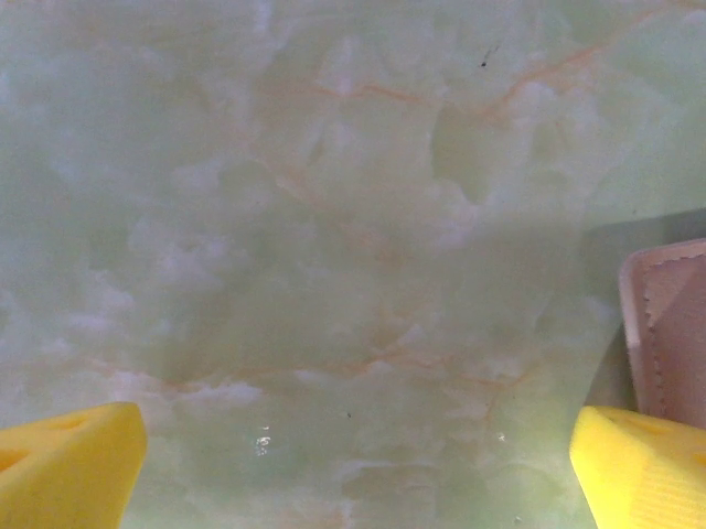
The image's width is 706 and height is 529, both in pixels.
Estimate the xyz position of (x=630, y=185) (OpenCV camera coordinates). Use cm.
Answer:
(5.8, -1.6, 8.9)

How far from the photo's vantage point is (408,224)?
93 mm

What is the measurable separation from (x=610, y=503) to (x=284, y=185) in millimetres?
90

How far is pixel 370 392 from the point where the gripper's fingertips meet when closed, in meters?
0.003

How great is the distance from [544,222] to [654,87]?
0.035 meters

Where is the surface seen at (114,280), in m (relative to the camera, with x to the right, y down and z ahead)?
(-0.054, 0.004, 0.097)

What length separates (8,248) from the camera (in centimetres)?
9.8

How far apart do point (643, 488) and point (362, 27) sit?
102 mm

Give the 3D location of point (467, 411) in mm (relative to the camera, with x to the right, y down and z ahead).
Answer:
(25, 32, 94)

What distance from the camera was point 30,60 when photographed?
95 millimetres

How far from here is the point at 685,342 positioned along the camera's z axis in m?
0.091

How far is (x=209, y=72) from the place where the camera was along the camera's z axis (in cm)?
9.3

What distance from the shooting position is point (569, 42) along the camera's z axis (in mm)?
88

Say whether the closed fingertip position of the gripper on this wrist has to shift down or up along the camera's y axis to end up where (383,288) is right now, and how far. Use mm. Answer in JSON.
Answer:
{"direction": "up", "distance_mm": 25}

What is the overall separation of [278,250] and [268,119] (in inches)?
1.11

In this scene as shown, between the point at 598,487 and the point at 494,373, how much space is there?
29 mm

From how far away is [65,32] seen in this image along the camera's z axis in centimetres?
9.4

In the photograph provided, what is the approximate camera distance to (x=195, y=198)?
0.311 ft

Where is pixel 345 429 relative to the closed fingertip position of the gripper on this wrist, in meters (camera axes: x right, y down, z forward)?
(-0.003, 0.007, 0.001)

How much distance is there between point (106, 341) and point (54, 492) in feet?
0.121

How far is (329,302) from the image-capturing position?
9.5 cm

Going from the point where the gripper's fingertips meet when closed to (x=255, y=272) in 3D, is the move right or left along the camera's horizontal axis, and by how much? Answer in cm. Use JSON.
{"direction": "left", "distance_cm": 2.2}
